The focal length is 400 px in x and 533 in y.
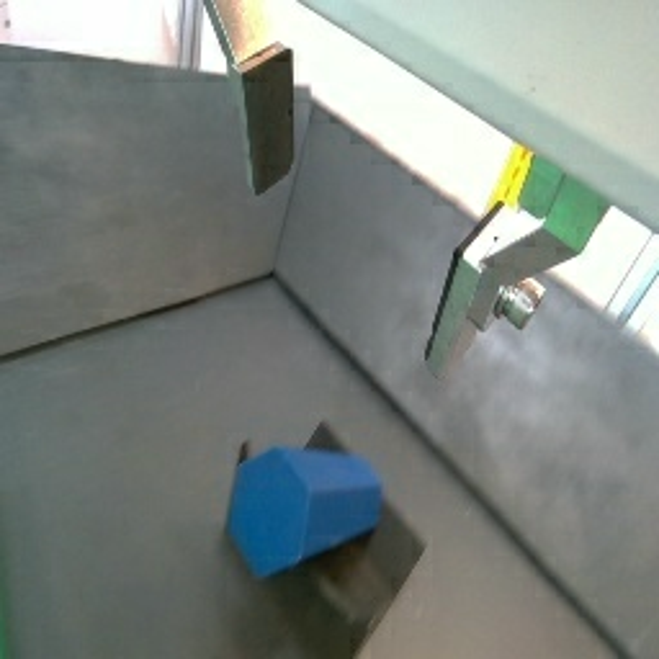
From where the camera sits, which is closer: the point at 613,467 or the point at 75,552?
the point at 75,552

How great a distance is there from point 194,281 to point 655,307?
1.733ft

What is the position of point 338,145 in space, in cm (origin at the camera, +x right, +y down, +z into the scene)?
(2.5, -20.6, 59.3)

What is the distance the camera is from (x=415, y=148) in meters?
0.620

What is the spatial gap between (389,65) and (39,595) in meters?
0.634

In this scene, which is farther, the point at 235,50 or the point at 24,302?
the point at 24,302

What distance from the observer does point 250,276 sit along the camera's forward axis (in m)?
0.536

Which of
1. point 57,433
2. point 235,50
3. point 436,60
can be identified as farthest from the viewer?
point 57,433

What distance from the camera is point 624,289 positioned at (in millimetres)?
467

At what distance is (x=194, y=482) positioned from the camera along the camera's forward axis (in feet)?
1.106

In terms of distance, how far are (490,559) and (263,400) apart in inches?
9.79

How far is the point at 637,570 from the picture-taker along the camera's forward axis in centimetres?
36.6

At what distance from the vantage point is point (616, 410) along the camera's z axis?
0.406 m

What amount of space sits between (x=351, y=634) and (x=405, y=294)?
1.063ft

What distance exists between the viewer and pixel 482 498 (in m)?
0.418

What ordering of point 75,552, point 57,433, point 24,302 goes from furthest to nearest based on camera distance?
point 24,302, point 57,433, point 75,552

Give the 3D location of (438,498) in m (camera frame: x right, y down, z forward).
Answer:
(0.119, 0.127, 0.408)

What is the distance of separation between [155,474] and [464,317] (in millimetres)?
296

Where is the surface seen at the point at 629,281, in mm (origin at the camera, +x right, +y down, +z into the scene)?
(357, -44, 463)

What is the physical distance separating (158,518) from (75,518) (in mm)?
56

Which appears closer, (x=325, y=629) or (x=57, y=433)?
(x=325, y=629)

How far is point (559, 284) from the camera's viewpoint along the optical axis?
1.500 ft

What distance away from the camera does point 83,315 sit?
0.394m
